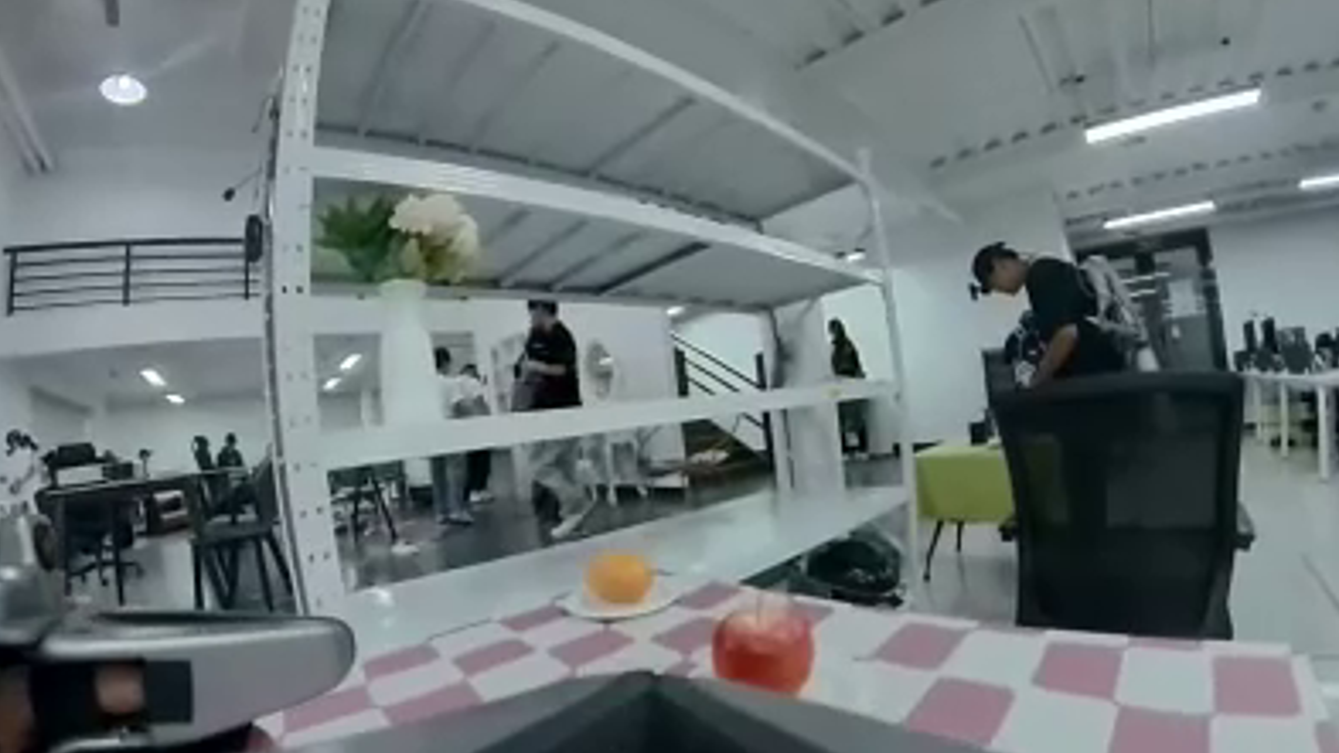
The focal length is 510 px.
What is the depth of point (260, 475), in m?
2.022
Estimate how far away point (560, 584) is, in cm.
106.2
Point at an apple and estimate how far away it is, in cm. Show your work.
Location: (761, 649)
Edges: (713, 649), (812, 649)
Span in the image = 812 - 713 = 99 px
Physical span: about 7.5 cm
Distance = focal length * physical span / span in the image = 510 * 7.5 / 99 = 38.6 cm
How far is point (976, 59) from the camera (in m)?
2.423
